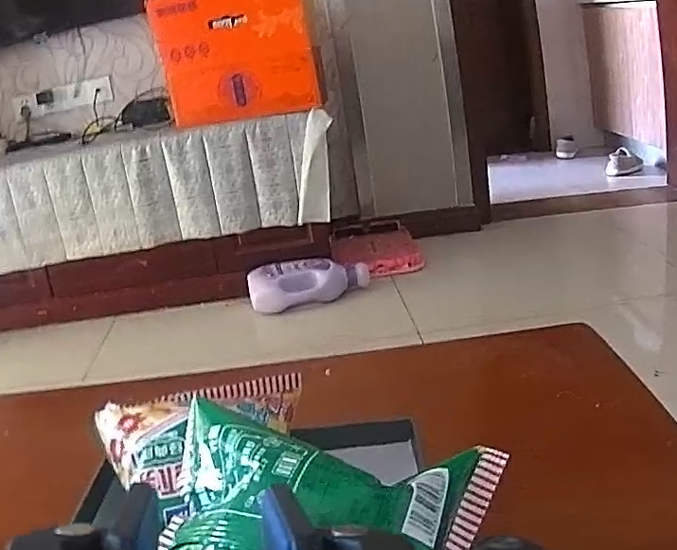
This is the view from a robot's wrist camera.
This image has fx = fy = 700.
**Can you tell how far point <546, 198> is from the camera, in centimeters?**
Around 264.3 cm.

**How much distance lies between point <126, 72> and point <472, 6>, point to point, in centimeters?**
Around 202.0 cm.

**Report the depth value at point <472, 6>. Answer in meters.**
Around 3.437 m.

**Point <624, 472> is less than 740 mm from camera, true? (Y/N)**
Y.

